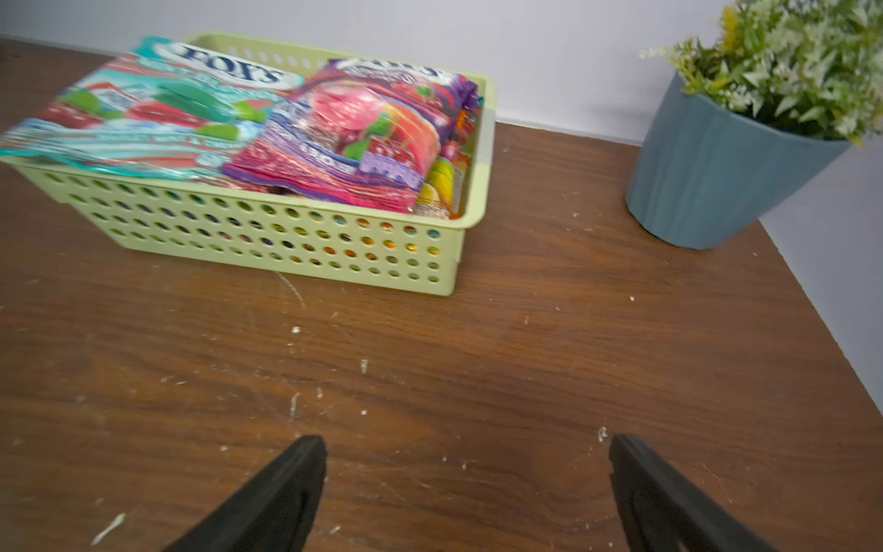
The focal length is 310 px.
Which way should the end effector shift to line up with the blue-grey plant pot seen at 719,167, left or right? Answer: Right.
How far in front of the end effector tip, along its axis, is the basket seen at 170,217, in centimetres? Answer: 14.8 centimetres.
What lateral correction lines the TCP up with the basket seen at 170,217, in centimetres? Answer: Left: 20.0 centimetres.
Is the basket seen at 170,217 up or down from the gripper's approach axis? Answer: Up.
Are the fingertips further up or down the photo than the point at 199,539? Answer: Up.
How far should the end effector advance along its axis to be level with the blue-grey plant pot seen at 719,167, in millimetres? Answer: 196 millimetres.
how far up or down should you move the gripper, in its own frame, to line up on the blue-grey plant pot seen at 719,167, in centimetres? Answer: Up: 5.1 centimetres.
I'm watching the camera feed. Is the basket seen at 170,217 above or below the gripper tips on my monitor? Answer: Above.
